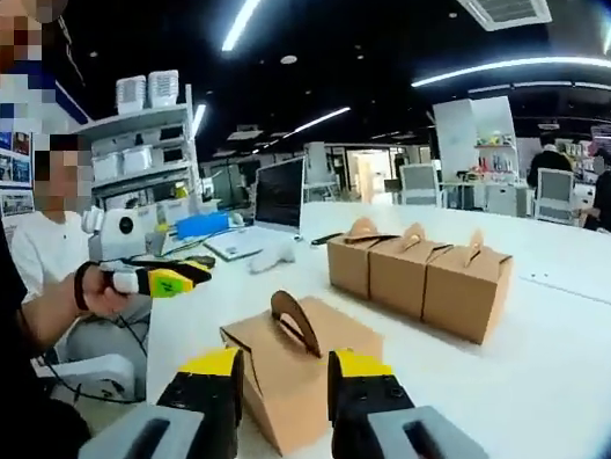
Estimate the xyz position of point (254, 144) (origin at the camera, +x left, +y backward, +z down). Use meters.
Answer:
(1.221, -5.592, -2.078)

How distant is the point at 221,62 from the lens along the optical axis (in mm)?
2455

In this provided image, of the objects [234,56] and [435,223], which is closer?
[435,223]

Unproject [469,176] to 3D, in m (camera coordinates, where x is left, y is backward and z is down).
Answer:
(-2.335, -2.845, -0.755)

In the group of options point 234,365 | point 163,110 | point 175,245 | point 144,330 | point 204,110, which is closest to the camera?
point 234,365

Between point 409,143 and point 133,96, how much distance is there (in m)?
5.450

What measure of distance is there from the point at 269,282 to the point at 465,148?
5.139 meters

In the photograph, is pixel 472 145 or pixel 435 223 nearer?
pixel 435 223

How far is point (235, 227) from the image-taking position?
3.662ft

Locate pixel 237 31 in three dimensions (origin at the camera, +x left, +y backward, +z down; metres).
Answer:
(0.607, -1.742, -1.949)

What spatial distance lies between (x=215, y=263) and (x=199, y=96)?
3774mm

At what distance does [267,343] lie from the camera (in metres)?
0.158

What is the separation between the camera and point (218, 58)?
234.4 cm

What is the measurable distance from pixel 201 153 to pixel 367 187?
409.0cm

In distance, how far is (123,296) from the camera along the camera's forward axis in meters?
0.215

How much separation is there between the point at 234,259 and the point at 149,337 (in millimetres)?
374

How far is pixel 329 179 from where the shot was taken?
5.483 meters

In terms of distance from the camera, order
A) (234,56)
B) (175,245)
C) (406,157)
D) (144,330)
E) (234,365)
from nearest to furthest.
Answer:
(234,365) < (144,330) < (175,245) < (234,56) < (406,157)

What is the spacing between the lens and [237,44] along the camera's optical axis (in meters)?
2.133

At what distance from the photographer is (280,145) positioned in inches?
225.79

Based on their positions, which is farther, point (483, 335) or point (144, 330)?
point (144, 330)

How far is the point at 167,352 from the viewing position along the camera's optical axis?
25.7cm

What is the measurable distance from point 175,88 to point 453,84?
4.415m
